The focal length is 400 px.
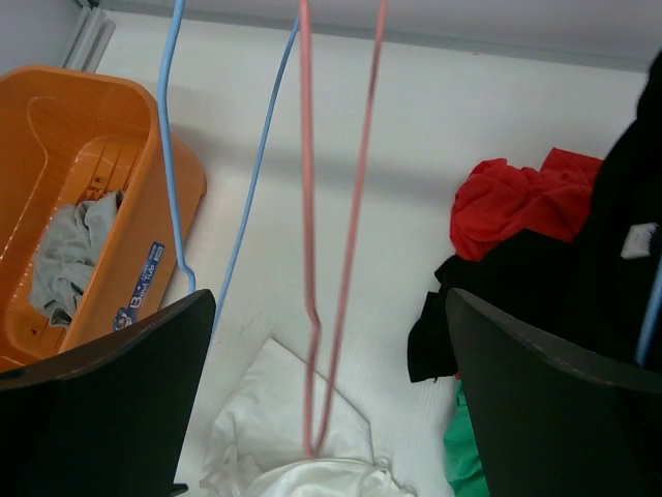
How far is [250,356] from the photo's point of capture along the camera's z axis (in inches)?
21.11

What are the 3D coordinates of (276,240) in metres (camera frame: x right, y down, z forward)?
(-0.078, -0.018, 0.570)

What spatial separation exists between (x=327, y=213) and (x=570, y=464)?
1.653ft

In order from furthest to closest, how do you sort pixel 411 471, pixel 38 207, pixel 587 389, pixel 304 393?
pixel 38 207 > pixel 304 393 > pixel 411 471 > pixel 587 389

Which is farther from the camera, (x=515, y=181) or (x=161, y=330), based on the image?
(x=515, y=181)

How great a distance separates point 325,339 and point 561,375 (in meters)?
0.46

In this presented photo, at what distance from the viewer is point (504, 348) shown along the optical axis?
0.336 feet

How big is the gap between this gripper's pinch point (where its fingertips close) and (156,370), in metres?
0.07

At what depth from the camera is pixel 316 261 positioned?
1.812 ft

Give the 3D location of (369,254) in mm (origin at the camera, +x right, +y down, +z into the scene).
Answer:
(50, 1, 541)

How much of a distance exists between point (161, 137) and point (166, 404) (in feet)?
1.35

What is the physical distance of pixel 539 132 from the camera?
1.772 feet

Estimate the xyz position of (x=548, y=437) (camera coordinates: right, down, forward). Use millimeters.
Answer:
(44, 37, 82)

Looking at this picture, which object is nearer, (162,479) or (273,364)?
(162,479)

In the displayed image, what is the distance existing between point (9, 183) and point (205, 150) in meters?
0.27

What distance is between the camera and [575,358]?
8.5 centimetres

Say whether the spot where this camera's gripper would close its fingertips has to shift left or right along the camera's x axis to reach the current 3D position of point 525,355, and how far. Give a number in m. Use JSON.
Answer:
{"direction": "right", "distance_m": 0.045}

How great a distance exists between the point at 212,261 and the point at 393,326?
272mm

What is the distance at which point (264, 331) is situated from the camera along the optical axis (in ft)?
1.77

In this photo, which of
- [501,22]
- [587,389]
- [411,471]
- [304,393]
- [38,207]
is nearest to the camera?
[587,389]

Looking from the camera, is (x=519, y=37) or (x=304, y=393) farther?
(x=519, y=37)

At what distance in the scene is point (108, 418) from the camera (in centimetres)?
8.2

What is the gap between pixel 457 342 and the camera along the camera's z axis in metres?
0.14

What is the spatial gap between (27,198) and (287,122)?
1.311ft

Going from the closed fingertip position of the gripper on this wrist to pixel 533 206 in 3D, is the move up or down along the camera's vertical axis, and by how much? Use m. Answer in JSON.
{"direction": "up", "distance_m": 0.072}

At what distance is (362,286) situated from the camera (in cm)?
53.2

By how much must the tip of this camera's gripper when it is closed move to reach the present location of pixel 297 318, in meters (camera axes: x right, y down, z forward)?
(-0.045, 0.068, 0.388)
